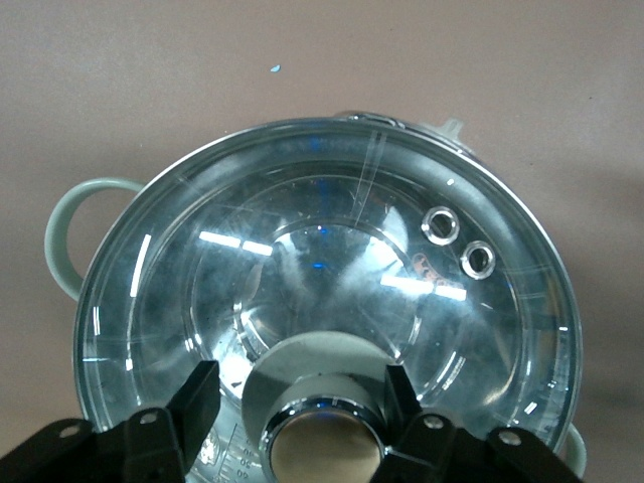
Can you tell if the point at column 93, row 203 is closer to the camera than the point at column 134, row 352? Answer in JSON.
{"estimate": false}

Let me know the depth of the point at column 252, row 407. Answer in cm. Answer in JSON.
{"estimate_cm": 15.2}

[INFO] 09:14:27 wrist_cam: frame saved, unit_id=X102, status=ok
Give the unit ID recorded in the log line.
X102

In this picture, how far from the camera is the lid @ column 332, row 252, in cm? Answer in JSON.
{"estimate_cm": 26.8}

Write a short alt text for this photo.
A black gripper reaches for the knob of a clear lid on a pot with pale green handles.

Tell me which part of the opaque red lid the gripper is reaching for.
The lid is clear, not opaque red; the gripper is at its knob.

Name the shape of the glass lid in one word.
Round

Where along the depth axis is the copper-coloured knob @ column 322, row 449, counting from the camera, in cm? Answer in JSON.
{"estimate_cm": 12.9}

